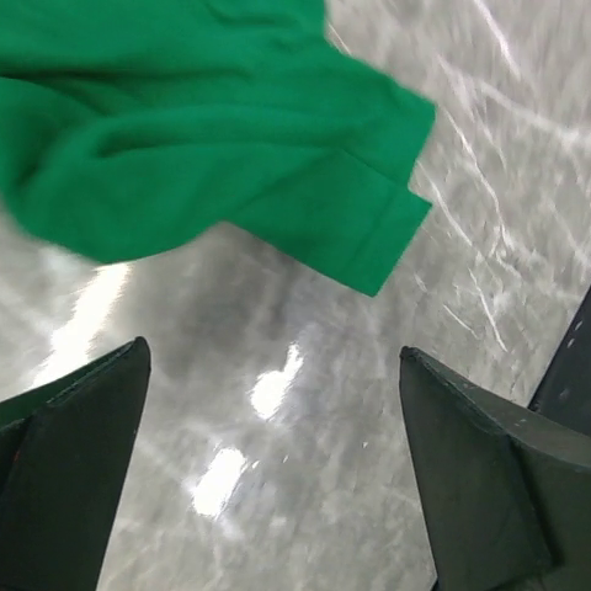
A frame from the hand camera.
Operator: Align with the green cloth at column 128, row 126: left or right?
Robot: Left.
Operator: How far must I push the gripper forward so the fingertips line up with the green cloth at column 128, row 126?
Robot: 104 millimetres.
